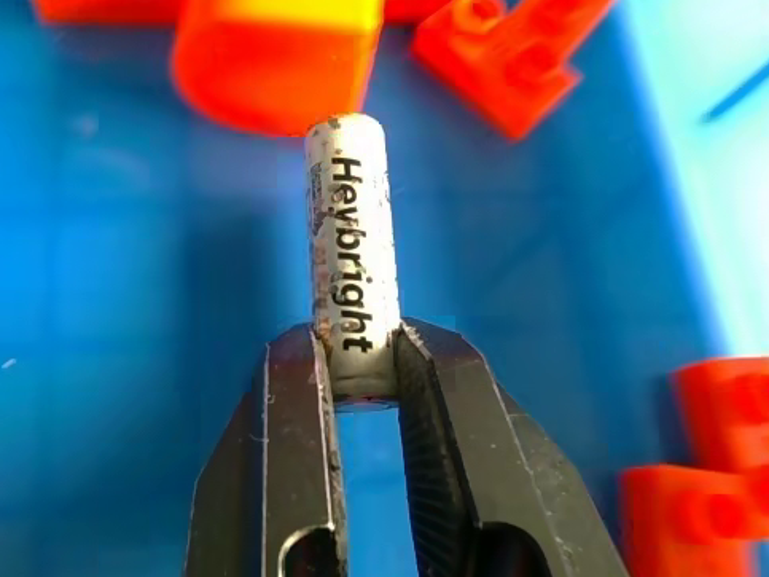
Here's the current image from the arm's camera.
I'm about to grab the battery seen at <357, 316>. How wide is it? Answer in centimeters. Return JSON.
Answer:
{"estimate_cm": 1.3}
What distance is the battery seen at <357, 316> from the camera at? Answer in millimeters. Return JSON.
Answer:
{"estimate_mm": 92}
